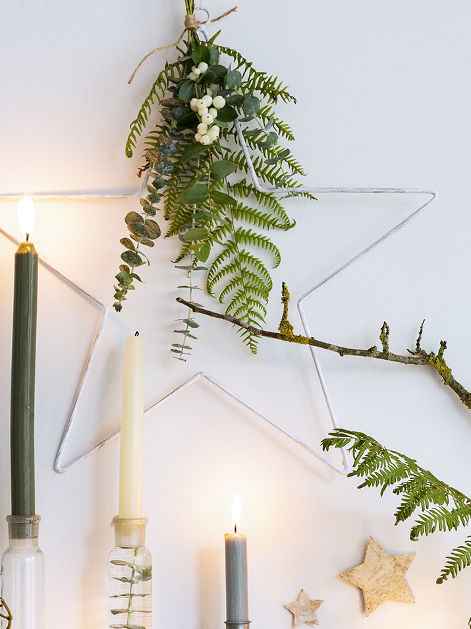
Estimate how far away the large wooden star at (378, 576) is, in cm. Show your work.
Edge pixels: (370, 537), (370, 614)
Physical span ≈ 8.2 cm
Span in pixels = 614 - 537 = 77 px
Focal length ≈ 910 px
Distance from the camera = focal length * physical span / span in pixels = 910 * 8.2 / 77 = 96.9 cm
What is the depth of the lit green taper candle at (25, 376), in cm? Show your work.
Edge pixels: (27, 198), (21, 516)
Physical span ≈ 32.6 cm
Span in pixels = sqrt((27 - 21)^2 + (516 - 198)^2) = 318 px
Distance from the camera = focal length * physical span / span in pixels = 910 * 32.6 / 318 = 93.3 cm
